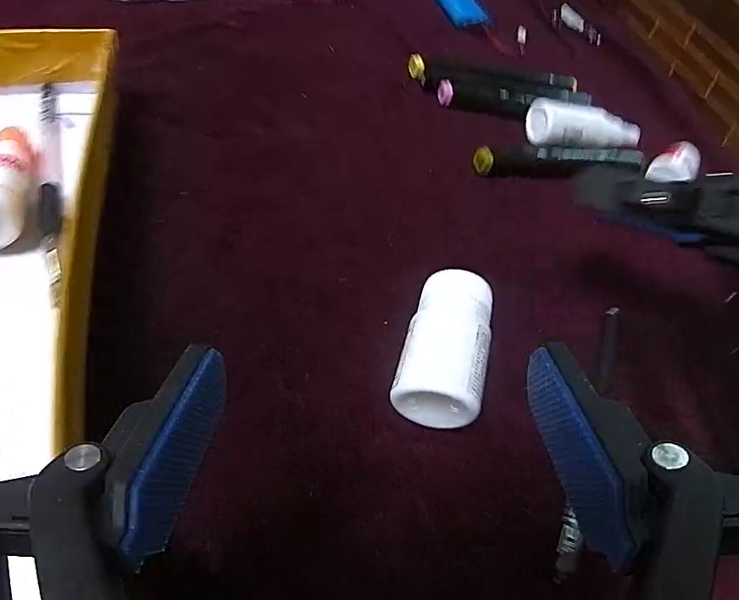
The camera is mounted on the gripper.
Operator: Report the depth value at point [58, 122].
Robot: roughly 22.7 centimeters
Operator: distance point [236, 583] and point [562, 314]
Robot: roughly 19.4 centimeters
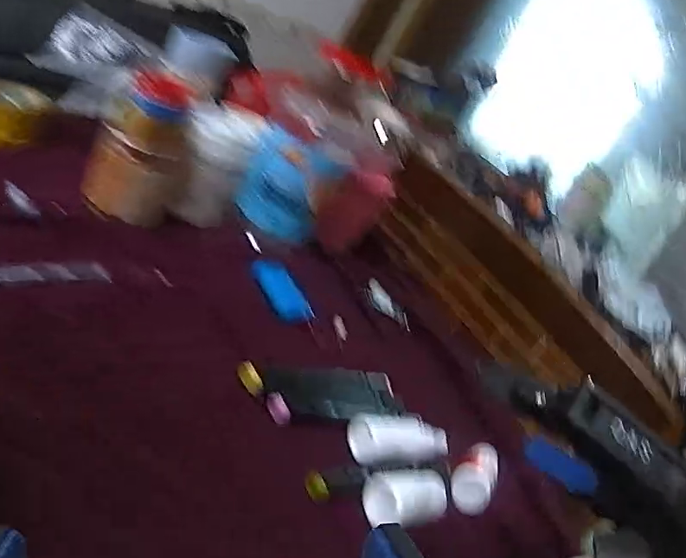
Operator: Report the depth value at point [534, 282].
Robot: roughly 110.7 centimeters
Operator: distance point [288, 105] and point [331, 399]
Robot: roughly 30.4 centimeters
